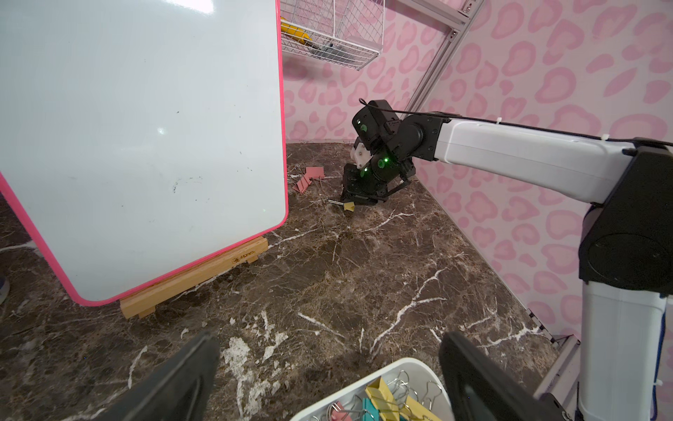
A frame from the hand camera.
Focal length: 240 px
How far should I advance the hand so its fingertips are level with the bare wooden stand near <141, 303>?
14.0 cm.
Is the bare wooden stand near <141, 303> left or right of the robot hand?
Left.
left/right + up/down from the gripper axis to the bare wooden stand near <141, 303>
Left by 22.2 cm; down by 13.0 cm.
